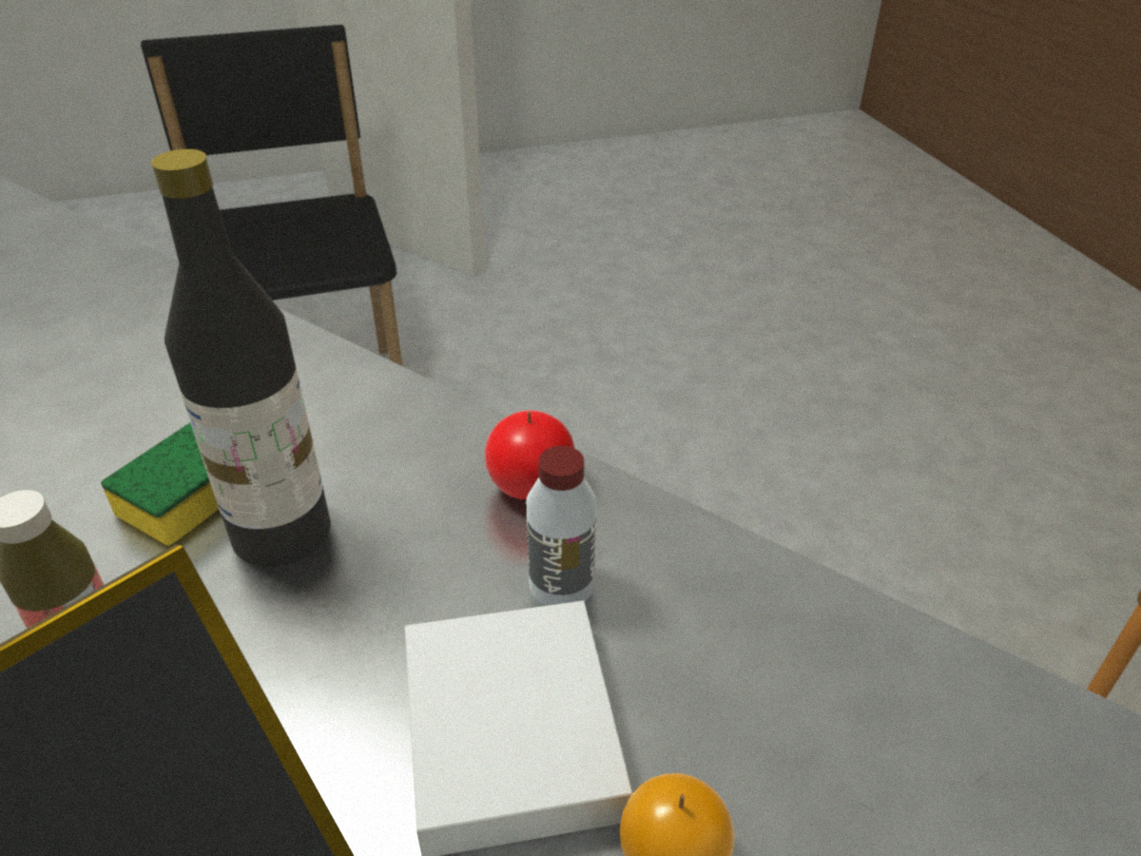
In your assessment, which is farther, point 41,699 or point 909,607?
point 909,607

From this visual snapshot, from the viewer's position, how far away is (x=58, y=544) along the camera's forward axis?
53.0cm

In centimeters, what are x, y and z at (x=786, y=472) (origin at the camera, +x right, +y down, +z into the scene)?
(50.7, 10.4, 213.8)

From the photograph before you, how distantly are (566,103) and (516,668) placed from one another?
10.908ft

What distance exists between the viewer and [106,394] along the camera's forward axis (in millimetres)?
848

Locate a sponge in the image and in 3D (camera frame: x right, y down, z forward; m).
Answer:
[164,489], at (-0.310, 0.047, 0.695)

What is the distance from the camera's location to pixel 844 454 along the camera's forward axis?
2.189 m

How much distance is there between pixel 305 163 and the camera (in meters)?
3.417

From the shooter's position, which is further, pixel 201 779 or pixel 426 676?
pixel 426 676

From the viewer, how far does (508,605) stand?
65.5 centimetres

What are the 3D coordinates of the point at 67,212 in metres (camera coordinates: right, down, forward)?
(-0.629, -0.269, 1.139)

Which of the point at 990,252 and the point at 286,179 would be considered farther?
the point at 286,179

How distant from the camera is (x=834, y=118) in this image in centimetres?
390.4

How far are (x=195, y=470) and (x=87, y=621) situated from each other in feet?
1.075

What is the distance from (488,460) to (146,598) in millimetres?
332

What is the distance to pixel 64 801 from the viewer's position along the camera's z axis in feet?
1.289

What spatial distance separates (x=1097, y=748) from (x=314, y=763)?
1.595 feet

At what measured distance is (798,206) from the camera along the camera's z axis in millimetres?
3234
